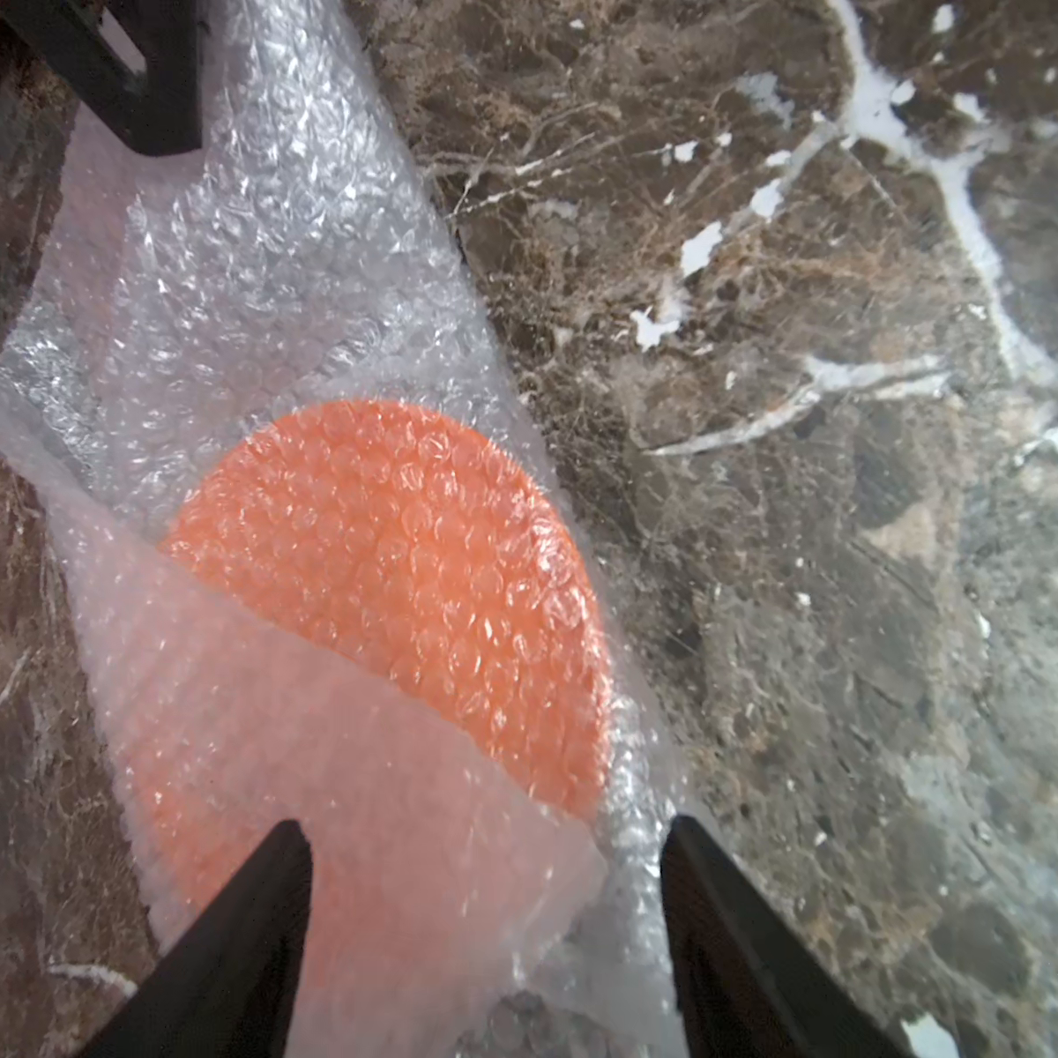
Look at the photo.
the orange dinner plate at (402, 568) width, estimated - 6.3 cm.
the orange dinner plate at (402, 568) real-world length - 11.9 cm.
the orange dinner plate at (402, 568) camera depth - 15.8 cm.
